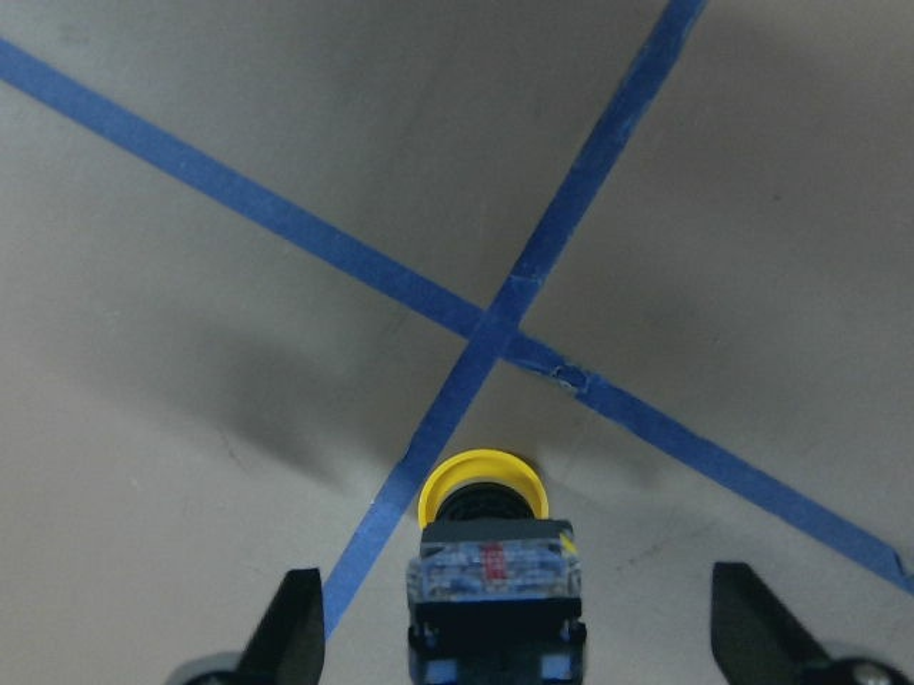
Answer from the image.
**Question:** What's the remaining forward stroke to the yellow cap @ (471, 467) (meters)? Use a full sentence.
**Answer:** The forward offset of the yellow cap @ (471, 467) from the gripper's fingertips along the approach axis is 0.039 meters.

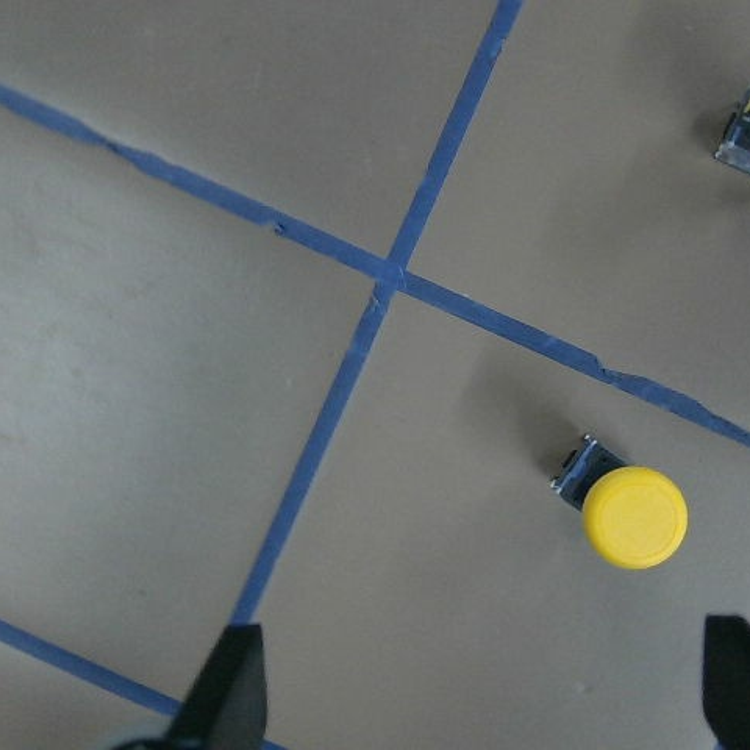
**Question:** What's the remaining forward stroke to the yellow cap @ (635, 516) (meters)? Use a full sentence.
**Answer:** The forward offset of the yellow cap @ (635, 516) from the gripper's fingertips along the approach axis is 0.117 meters.

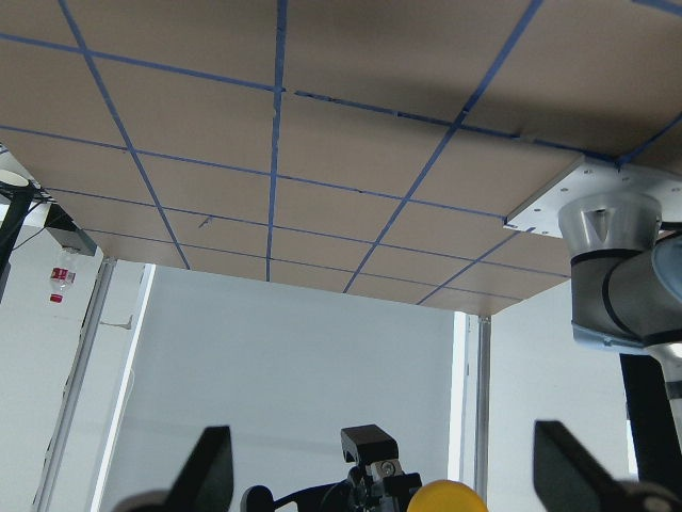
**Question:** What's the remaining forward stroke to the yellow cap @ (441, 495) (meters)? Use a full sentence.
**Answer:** The forward offset of the yellow cap @ (441, 495) from the gripper's fingertips along the approach axis is 0.070 meters.

